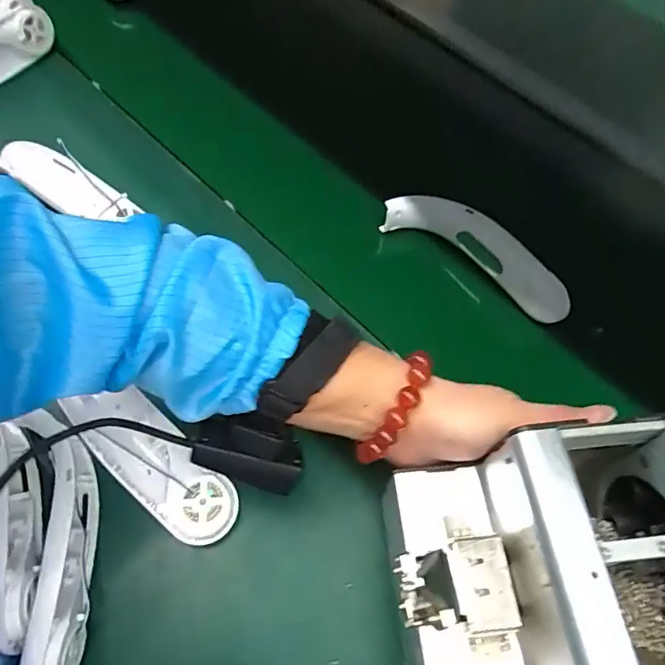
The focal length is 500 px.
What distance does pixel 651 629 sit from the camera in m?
0.284

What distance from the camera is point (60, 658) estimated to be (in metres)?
0.308

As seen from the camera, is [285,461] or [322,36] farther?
[322,36]

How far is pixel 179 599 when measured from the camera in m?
0.354

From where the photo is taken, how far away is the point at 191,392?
27.8 centimetres

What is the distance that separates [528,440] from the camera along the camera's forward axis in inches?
10.18

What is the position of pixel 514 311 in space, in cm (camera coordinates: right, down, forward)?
(18.6, -2.2, 51.5)

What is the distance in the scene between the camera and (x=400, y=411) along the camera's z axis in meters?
0.294

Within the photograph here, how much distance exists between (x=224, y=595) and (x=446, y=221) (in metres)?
0.388

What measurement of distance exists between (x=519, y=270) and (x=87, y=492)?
0.426 m

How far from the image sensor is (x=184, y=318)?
0.257m

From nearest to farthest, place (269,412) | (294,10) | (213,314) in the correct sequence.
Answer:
(213,314), (269,412), (294,10)

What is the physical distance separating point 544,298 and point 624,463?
205 mm

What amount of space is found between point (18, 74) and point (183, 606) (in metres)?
0.584

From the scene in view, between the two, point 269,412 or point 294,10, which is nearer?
point 269,412

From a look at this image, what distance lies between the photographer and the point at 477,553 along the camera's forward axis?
270mm

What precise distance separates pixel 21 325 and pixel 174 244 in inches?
3.35

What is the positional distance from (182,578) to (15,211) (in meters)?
0.271

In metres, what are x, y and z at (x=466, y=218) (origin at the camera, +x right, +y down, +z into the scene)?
(0.135, -0.114, 0.505)

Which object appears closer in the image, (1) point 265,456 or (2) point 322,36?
(1) point 265,456

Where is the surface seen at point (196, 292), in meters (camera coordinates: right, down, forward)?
(-0.070, -0.020, 0.259)

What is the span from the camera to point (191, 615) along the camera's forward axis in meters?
0.349

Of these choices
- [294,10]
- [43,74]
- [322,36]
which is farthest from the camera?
[322,36]
